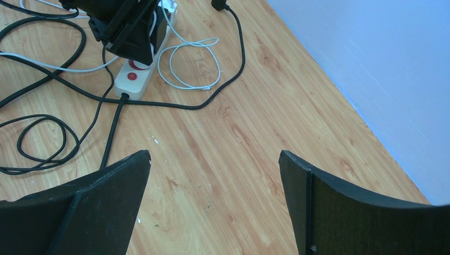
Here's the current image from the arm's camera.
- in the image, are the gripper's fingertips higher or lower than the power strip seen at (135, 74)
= lower
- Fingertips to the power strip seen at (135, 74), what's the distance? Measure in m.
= 0.311
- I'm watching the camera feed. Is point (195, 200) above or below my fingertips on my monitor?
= below
